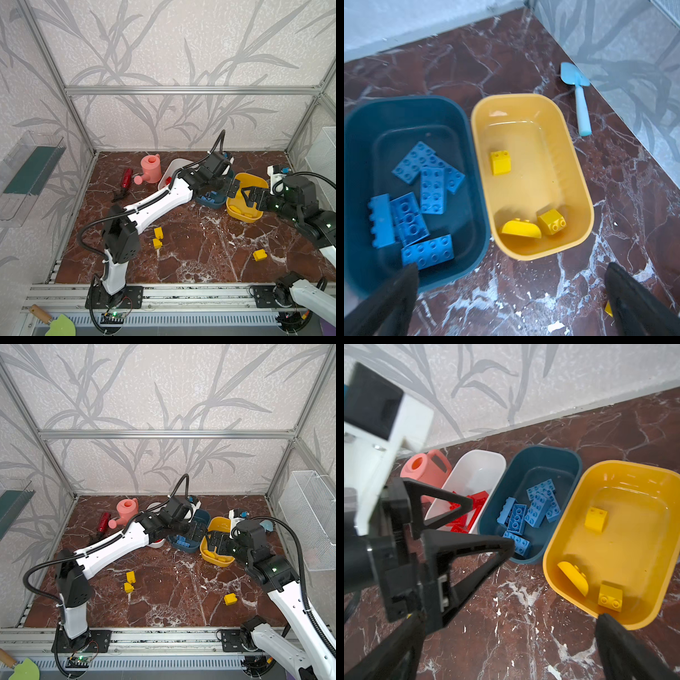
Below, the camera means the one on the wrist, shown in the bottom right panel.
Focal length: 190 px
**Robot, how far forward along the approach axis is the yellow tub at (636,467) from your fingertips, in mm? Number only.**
267

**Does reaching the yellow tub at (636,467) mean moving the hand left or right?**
right

